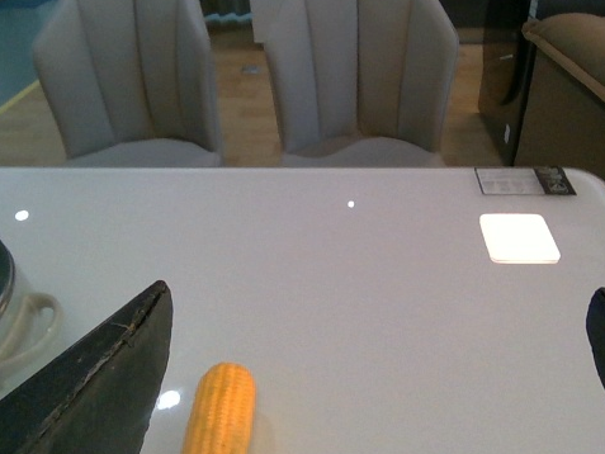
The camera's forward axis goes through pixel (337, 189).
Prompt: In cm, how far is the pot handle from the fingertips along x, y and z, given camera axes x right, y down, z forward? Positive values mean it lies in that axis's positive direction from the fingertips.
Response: -23.9, 9.8, 25.2

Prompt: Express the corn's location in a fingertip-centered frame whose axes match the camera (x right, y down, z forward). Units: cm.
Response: -9.7, 15.8, 27.4

